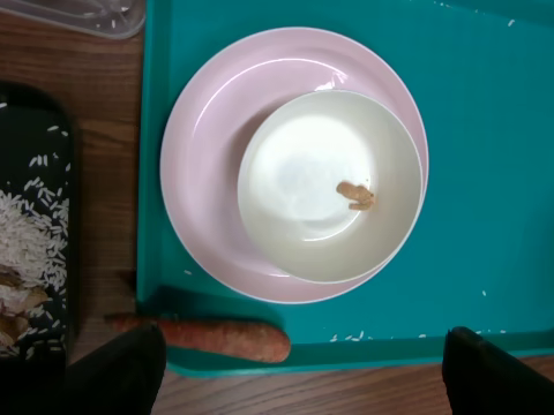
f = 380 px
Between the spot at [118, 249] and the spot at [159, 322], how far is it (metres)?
Looks like 0.058 m.
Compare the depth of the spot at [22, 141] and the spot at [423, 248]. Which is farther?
The spot at [423, 248] is further away.
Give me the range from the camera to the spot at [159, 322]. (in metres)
Roughly 0.248 m.
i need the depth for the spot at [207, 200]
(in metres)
Close to 0.258 m.
